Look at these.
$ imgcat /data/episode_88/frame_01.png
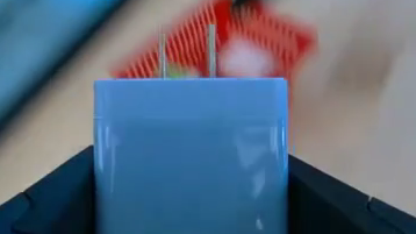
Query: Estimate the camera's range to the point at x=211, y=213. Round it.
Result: About 9 centimetres.
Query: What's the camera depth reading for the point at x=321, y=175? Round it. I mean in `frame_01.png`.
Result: About 9 centimetres.
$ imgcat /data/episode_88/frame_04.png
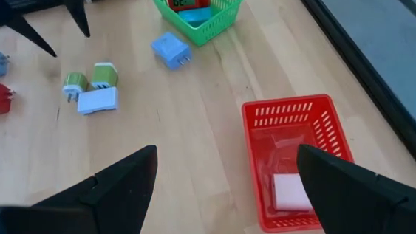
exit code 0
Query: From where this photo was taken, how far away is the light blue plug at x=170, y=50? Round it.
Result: About 40 centimetres.
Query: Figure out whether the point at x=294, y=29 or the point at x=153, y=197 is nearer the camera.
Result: The point at x=153, y=197.
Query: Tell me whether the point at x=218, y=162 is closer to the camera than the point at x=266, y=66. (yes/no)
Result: Yes.
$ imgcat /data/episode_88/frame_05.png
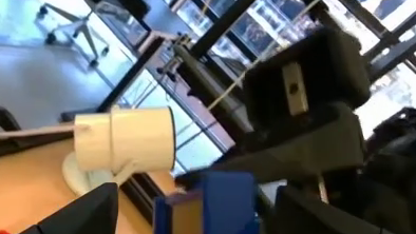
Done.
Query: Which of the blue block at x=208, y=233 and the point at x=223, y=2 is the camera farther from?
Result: The point at x=223, y=2.
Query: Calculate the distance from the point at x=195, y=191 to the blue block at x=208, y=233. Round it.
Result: About 2 centimetres.
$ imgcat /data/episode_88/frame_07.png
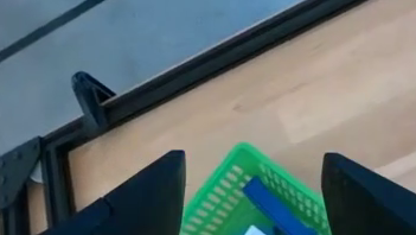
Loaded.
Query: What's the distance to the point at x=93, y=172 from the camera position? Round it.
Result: About 40 centimetres.
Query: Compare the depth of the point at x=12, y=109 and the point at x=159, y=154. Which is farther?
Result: The point at x=12, y=109.
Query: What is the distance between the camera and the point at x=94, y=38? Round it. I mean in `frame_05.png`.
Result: About 300 centimetres.
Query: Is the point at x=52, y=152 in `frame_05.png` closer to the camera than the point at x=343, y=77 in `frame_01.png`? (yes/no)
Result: No.
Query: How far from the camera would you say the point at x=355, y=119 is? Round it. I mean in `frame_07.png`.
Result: About 32 centimetres.
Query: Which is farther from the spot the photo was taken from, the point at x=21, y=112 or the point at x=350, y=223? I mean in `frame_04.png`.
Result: The point at x=21, y=112.
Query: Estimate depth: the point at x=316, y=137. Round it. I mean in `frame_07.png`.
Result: About 33 centimetres.
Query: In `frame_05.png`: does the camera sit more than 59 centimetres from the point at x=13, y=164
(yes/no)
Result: No.
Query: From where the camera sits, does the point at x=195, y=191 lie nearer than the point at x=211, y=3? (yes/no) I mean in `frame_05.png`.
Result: Yes.
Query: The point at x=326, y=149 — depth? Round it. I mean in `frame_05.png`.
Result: About 15 centimetres.
